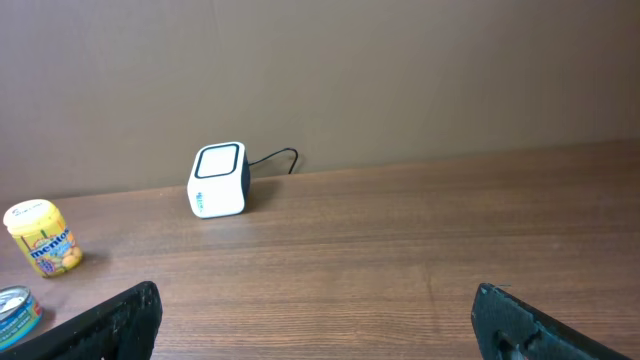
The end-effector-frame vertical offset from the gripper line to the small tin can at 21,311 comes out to 0.206 m down.
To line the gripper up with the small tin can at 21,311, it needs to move 0.323 m to the left.
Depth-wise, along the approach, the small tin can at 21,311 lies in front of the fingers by 0.185 m.
